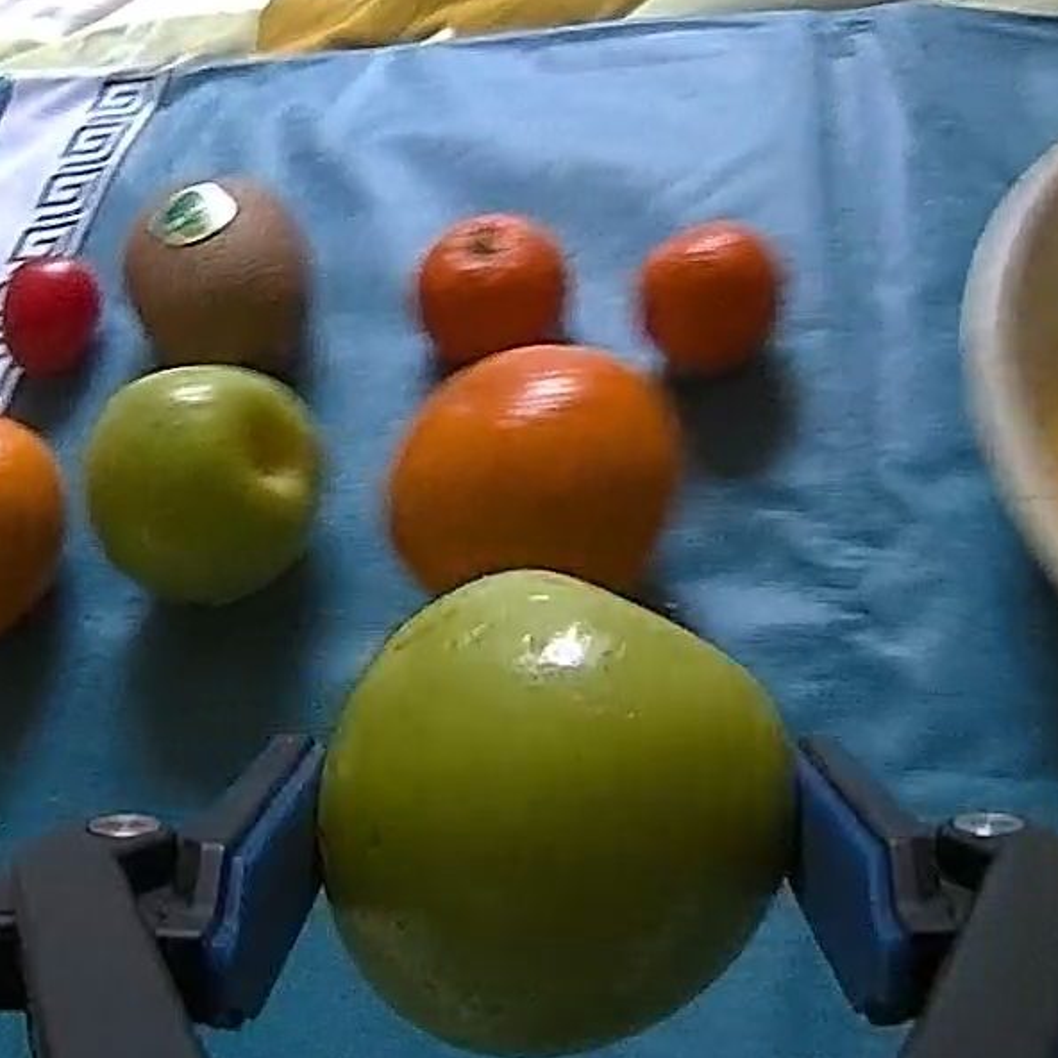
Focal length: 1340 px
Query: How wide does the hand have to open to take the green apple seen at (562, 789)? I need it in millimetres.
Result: 46
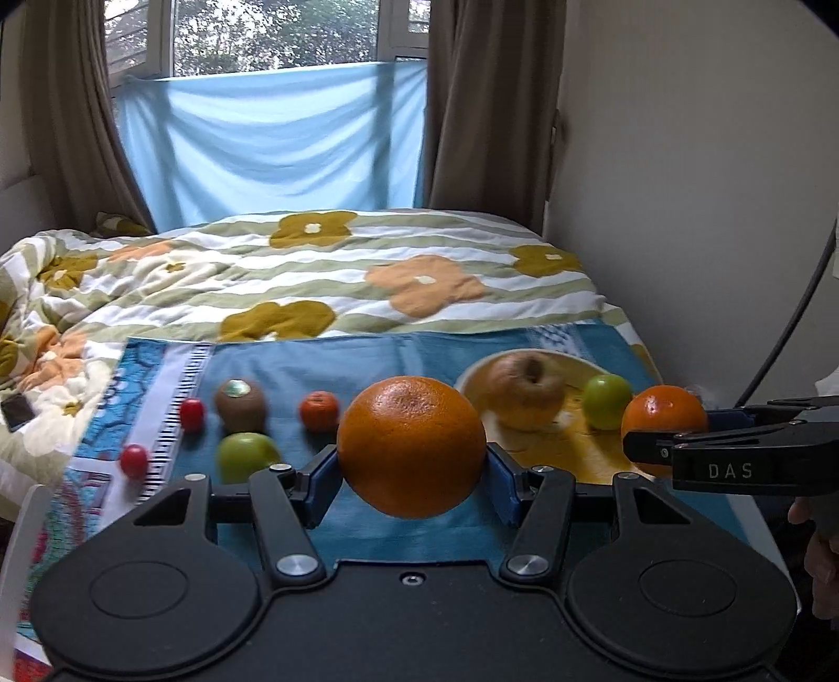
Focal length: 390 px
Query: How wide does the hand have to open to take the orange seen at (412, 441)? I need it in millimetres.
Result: 51
